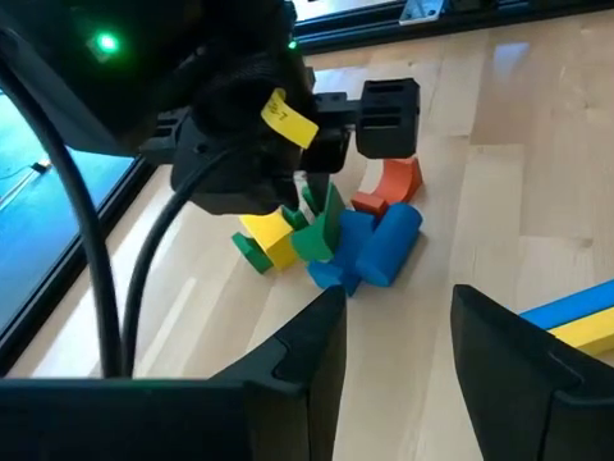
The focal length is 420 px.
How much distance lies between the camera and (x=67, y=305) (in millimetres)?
439

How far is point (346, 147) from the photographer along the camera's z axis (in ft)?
0.843

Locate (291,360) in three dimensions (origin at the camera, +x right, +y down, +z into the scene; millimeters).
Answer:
(-2, 21, 66)

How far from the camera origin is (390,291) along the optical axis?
0.302 meters

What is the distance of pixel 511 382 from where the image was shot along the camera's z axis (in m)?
0.068

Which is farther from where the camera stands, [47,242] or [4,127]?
[4,127]

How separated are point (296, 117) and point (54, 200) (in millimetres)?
2798

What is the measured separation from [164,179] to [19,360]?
0.768 feet

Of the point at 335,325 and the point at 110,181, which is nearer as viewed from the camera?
the point at 335,325

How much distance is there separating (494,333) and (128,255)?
0.439 meters

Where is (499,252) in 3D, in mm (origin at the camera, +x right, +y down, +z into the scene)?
(139, 16, 286)

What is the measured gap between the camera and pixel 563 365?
60 millimetres

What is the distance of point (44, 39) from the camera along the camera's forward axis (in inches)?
5.29

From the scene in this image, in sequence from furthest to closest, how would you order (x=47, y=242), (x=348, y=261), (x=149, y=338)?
(x=47, y=242) > (x=149, y=338) > (x=348, y=261)

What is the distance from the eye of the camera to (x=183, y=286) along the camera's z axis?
1.285ft

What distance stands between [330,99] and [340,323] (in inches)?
7.95

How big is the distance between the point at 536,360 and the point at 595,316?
19.6cm

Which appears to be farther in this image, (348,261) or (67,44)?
(348,261)

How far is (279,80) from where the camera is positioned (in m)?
0.212

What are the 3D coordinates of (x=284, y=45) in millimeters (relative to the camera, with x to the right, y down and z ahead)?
(-11, -92, 207)

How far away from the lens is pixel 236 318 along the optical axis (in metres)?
0.344

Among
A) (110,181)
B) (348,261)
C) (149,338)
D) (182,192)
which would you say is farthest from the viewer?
(110,181)

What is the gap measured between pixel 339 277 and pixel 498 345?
8.85 inches
